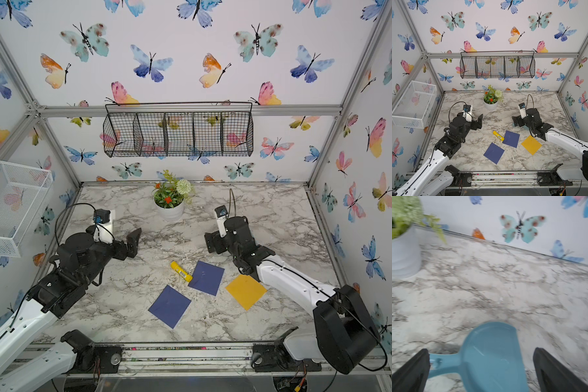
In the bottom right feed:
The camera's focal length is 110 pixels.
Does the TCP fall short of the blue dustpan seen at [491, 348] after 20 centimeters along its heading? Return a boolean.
False
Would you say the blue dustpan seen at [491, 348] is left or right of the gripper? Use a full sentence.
Relative to my fingers, the blue dustpan seen at [491, 348] is on my right.
